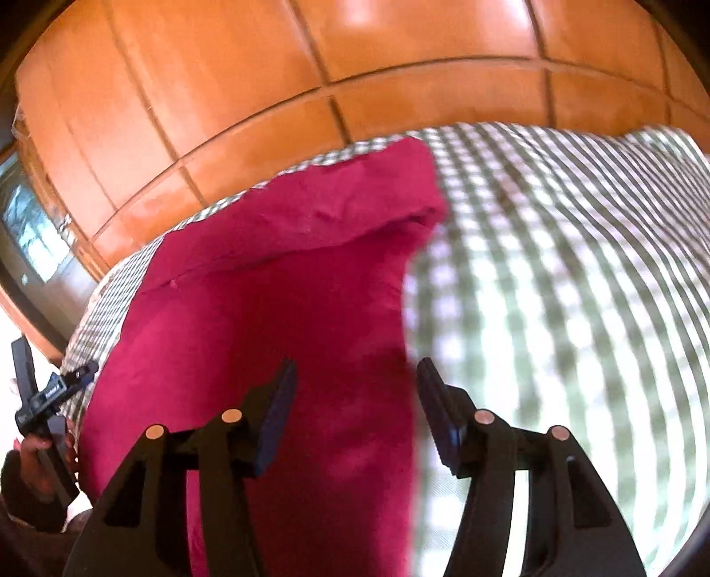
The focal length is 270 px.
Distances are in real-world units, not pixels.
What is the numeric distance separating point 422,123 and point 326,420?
462 millimetres

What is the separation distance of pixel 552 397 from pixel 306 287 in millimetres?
191

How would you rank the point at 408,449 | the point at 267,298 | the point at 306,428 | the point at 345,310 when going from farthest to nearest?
the point at 267,298, the point at 345,310, the point at 306,428, the point at 408,449

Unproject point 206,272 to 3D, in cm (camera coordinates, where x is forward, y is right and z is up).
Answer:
(29.1, -17.5, 2.7)

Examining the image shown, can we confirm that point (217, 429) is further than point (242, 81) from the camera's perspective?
No

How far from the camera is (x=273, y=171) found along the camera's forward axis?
1.638ft

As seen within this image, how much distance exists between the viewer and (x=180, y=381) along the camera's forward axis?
7.71 inches

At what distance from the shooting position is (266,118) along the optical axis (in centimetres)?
42.1

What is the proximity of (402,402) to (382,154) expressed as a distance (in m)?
0.269

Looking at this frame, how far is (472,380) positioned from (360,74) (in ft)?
1.527

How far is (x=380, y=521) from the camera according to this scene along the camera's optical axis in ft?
0.326

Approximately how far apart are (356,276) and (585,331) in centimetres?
16.9

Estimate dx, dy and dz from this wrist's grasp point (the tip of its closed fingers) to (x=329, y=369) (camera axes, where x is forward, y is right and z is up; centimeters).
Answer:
(3.7, -1.7, -0.9)

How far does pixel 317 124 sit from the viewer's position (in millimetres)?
422

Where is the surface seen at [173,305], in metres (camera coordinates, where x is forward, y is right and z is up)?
(0.271, -0.211, -0.012)

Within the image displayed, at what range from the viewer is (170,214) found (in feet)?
1.995

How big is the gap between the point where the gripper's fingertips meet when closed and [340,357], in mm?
41

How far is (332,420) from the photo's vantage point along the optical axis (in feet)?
0.473

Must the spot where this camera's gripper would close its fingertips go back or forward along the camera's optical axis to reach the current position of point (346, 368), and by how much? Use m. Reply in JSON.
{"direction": "forward", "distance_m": 0.034}

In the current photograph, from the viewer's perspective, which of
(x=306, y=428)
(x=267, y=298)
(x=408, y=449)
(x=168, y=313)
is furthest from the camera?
(x=168, y=313)

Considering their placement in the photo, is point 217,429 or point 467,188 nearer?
point 217,429

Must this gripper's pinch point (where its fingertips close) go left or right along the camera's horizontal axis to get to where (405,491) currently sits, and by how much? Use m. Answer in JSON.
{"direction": "right", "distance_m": 0.024}

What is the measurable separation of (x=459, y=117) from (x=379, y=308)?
1.310 ft

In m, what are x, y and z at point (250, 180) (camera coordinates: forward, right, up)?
(0.518, -0.220, 0.246)

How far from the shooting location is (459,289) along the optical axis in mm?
176

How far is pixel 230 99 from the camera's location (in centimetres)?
38.8

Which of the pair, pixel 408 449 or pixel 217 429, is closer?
pixel 217 429
